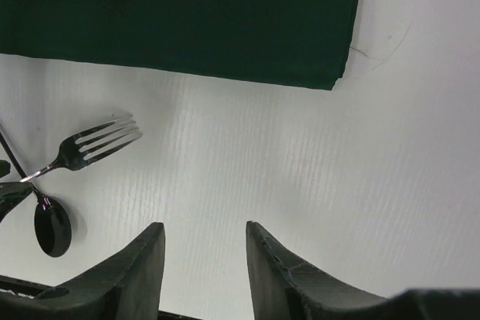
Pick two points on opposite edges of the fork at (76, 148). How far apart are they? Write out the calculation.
Physical span ≈ 2.6 cm
Edges: (70, 136), (85, 166)
Apparent span = √((85 − 70)² + (166 − 136)²) = 34 px
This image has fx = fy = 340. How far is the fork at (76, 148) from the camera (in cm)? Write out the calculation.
Distance from the camera = focal length × physical span / apparent span = 340 × 2.6 / 34 = 26.0 cm
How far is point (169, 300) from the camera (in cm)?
31.2
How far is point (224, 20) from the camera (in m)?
0.24
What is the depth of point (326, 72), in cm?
23.1
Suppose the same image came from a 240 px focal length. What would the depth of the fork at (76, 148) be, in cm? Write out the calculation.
Distance from the camera = focal length × physical span / apparent span = 240 × 2.6 / 34 = 18.4 cm
